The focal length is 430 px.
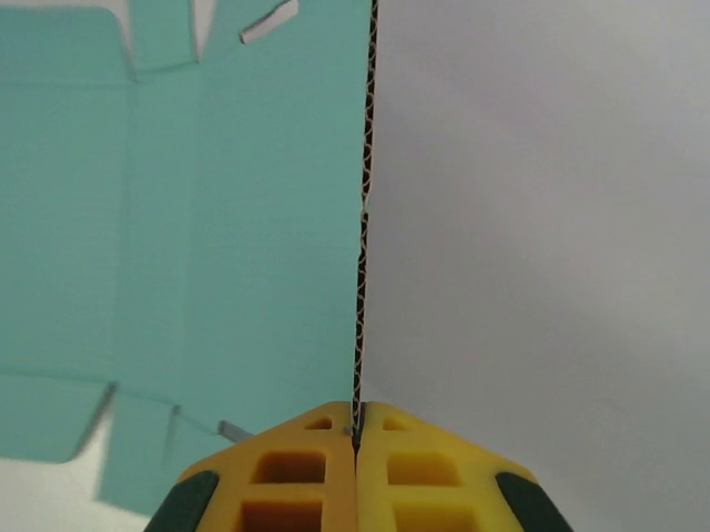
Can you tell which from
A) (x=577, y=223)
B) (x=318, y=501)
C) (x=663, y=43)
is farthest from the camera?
(x=663, y=43)

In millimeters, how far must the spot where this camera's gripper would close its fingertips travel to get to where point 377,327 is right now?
111

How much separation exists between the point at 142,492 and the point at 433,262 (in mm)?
167

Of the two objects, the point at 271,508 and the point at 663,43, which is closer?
the point at 271,508

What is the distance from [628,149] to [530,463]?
16.3cm

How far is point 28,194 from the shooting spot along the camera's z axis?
0.694 feet

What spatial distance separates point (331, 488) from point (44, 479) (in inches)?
8.06

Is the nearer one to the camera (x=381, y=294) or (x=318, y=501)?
(x=318, y=501)

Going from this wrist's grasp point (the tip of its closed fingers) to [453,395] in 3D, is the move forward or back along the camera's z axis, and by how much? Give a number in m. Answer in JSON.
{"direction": "forward", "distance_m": 0.098}

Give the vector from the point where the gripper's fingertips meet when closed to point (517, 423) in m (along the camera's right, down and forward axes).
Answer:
(0.068, 0.033, 0.092)

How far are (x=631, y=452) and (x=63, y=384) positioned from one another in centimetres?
25.2

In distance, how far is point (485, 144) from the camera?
22.8 centimetres

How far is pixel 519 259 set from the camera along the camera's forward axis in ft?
0.681

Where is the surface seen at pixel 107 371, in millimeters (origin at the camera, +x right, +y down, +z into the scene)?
(-117, 50, 200)

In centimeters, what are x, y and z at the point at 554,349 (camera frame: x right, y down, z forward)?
(8.8, 3.8, 19.4)

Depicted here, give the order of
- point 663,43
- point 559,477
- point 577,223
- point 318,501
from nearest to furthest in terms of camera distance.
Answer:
point 318,501, point 559,477, point 577,223, point 663,43

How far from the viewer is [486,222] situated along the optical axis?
0.705 ft

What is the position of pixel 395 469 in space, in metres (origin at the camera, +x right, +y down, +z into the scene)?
(0.006, 0.034, 0.072)

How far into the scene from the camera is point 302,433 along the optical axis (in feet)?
0.251

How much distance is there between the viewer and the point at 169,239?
206 millimetres

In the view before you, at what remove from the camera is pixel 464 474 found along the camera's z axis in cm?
6.4

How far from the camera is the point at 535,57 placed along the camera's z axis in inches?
9.53

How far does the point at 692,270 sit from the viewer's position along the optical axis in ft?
0.652

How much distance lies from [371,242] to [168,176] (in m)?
0.105

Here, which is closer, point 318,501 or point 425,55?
point 318,501

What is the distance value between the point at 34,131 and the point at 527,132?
253 millimetres

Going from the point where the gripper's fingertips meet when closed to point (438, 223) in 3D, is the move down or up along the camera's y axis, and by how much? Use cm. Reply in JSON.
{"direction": "up", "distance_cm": 5.7}
